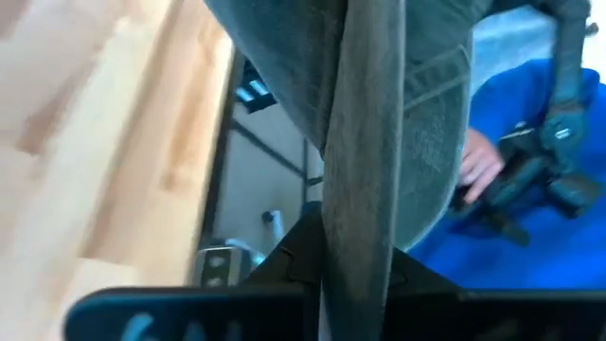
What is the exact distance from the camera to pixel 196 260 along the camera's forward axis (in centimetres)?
29.0

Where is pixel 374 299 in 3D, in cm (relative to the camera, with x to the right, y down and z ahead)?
(1.4, 2.5, 6.1)

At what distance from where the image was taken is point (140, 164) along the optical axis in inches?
10.66

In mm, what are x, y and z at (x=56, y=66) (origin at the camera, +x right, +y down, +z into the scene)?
(-188, -81, 229)

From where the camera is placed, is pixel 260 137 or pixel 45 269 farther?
pixel 260 137

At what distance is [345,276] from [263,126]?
210.3 cm

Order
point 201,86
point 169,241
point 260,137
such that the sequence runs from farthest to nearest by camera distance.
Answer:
point 260,137 > point 201,86 > point 169,241

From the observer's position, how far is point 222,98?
0.387 meters

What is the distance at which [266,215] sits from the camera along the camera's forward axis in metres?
1.922

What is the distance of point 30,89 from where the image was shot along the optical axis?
0.694 ft

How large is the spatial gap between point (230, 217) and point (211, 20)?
4.427 ft

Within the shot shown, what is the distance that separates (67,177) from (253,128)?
5.989 feet

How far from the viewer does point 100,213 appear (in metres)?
0.233

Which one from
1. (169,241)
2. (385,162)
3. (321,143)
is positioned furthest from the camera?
(169,241)

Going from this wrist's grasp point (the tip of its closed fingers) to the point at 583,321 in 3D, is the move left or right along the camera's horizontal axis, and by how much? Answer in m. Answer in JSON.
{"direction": "right", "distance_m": 0.024}

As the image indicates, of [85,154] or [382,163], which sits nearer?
[382,163]

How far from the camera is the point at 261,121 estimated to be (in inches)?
83.41

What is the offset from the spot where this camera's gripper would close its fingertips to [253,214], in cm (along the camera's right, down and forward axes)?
(-31.8, 22.2, 170.4)

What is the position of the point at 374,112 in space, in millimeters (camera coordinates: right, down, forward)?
(14, -12, 62)

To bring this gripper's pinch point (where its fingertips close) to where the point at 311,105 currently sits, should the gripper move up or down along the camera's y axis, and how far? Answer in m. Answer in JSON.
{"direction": "up", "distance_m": 0.039}

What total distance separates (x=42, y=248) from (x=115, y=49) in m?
0.178

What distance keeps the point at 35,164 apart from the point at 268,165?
73.29 inches

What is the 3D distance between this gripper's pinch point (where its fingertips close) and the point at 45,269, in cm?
20.4

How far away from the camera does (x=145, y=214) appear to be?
26.4 cm

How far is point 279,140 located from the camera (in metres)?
2.258

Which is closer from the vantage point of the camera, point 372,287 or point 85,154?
point 372,287

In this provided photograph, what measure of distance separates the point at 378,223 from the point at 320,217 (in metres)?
0.035
